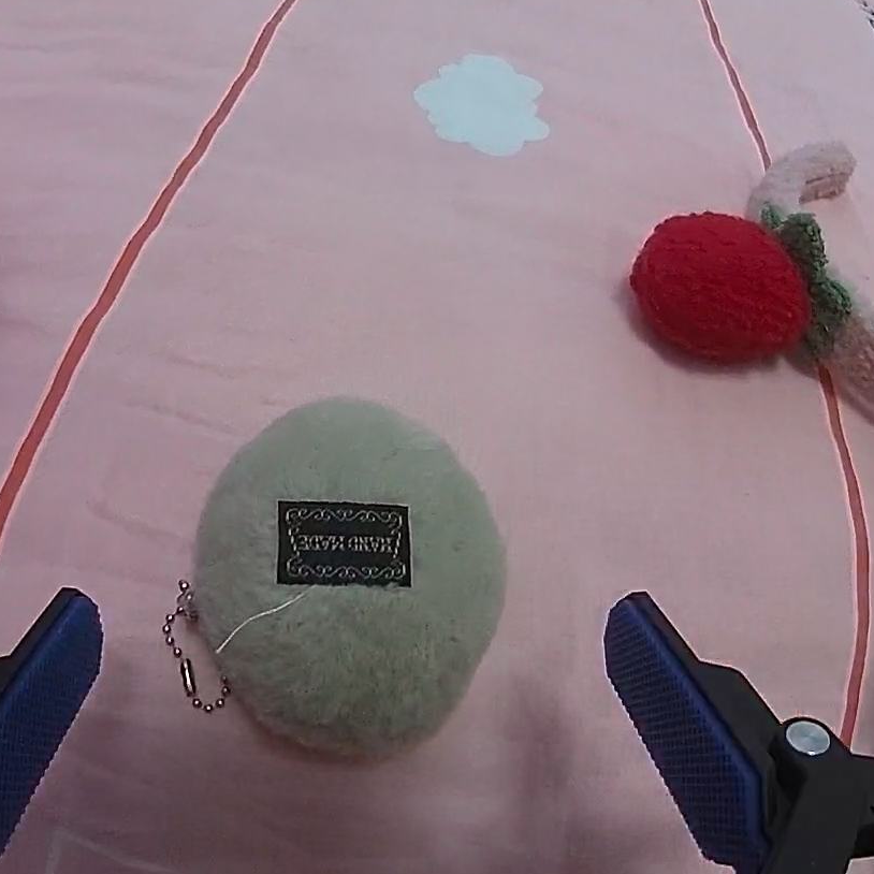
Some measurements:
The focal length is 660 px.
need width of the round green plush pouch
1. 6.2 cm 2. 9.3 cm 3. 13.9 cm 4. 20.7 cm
1.
